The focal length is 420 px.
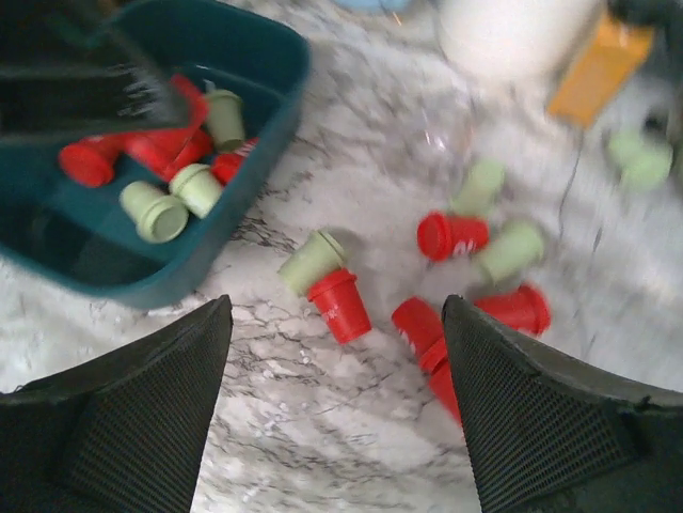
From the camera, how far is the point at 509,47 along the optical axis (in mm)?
339

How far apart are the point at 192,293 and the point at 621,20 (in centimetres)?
35.4

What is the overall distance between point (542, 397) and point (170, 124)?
18.3 centimetres

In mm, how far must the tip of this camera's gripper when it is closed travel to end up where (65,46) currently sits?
135

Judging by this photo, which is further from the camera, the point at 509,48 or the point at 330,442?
the point at 509,48

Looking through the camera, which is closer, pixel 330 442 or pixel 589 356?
pixel 330 442

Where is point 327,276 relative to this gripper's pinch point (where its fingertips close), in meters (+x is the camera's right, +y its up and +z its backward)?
(-0.005, 0.007, -0.124)

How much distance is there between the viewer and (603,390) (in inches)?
2.75

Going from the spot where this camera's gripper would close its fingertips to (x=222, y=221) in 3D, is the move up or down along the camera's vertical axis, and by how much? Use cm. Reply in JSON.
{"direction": "up", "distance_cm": 4.2}

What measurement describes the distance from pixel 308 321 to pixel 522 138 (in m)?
0.24

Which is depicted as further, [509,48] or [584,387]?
[509,48]

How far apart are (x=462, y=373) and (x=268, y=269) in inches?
8.00

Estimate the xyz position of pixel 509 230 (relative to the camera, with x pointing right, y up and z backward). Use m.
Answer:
(0.117, 0.020, -0.295)

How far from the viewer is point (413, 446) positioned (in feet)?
0.86

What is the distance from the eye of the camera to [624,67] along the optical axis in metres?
0.30

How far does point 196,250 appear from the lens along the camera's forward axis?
9.64 inches

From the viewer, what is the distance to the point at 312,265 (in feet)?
0.90

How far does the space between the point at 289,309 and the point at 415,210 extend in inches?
4.94

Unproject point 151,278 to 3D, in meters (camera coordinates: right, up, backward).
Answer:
(-0.106, -0.010, -0.229)

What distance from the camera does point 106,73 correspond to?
0.538 ft

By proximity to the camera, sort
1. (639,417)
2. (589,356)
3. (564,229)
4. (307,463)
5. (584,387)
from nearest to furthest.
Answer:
1. (639,417)
2. (584,387)
3. (307,463)
4. (589,356)
5. (564,229)

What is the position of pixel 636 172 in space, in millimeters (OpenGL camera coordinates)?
(232, 69, -329)

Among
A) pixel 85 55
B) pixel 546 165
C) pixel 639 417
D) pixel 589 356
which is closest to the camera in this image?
pixel 639 417

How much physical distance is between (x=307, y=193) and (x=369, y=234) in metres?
0.06

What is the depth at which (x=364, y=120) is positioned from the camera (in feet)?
1.20

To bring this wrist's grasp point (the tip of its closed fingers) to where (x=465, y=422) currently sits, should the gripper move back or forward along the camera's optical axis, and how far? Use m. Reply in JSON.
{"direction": "back", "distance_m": 0.027}

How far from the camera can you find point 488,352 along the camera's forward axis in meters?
0.10
